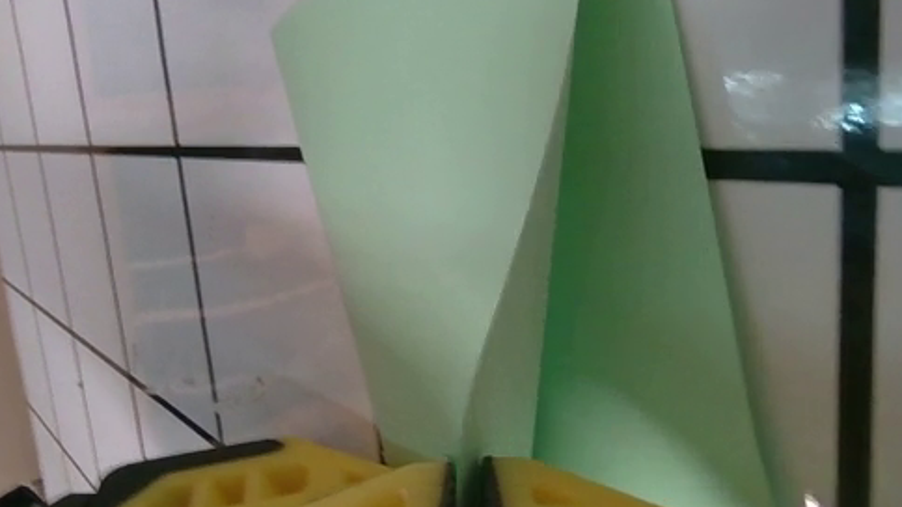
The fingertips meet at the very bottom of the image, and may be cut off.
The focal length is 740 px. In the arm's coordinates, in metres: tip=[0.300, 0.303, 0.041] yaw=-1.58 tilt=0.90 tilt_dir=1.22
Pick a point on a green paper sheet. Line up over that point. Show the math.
Green paper sheet: pixel (643, 405)
Going straight down, the gripper lands at: (614, 427)
Offset right in the picture ≈ 0.005 m
Offset up in the picture ≈ 0.005 m
Picture right, in the arm's axes = (cos(yaw), sin(yaw)) = (cos(-1.58), sin(-1.58)) = (-0.009, -1.000)
Picture up, in the arm's axes = (-sin(yaw), cos(yaw)) = (1.000, -0.009)
Move = offset right × picture right + offset up × picture up = 0.005 × (-0.009, -1.000) + 0.005 × (1.000, -0.009) = (0.005, -0.005) m
New position = tip + move = (0.300, 0.303) + (0.005, -0.005) = (0.305, 0.298) m
Length of the move = √(0.005² + (-0.005)²) = 0.007 m
Already lined up (within 0.02 m)? 0.007 < 0.02, so yes
